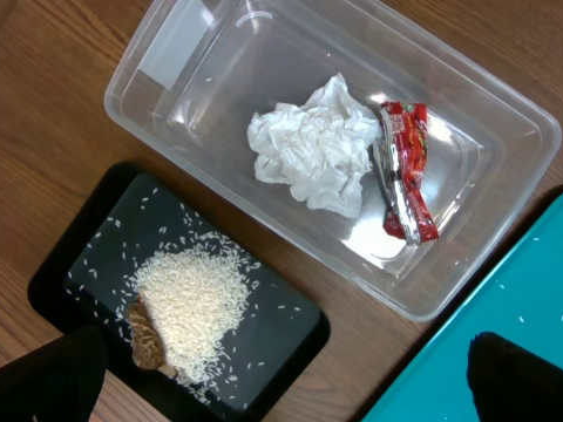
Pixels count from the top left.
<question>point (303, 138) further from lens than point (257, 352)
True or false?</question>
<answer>False</answer>
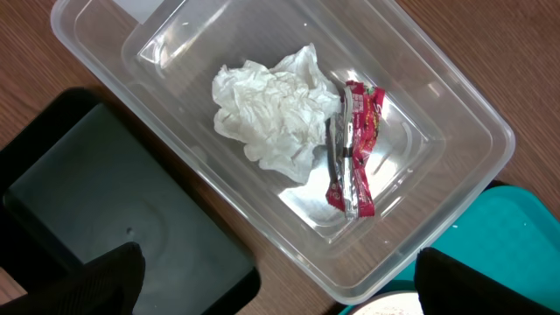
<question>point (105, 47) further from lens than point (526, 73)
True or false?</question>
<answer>False</answer>
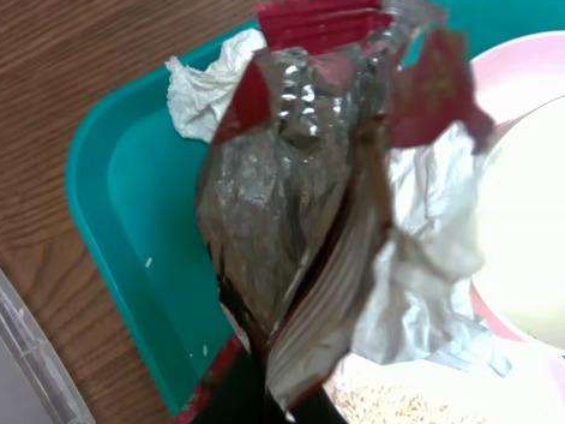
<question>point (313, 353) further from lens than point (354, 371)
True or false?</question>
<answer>False</answer>
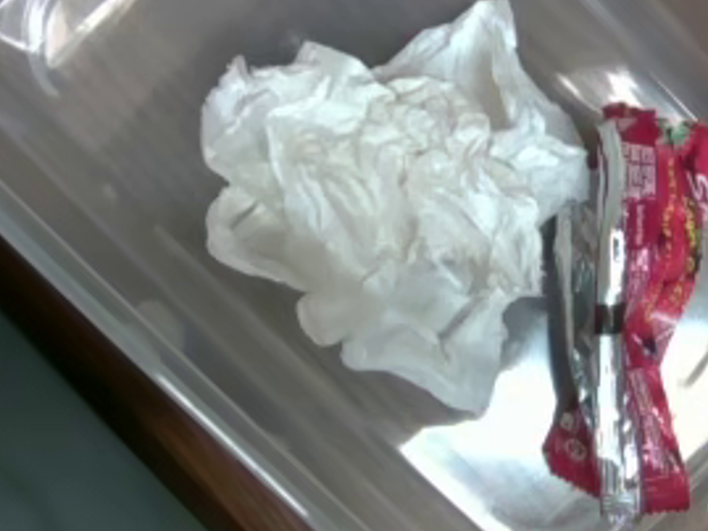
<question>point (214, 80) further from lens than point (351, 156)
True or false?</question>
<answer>True</answer>
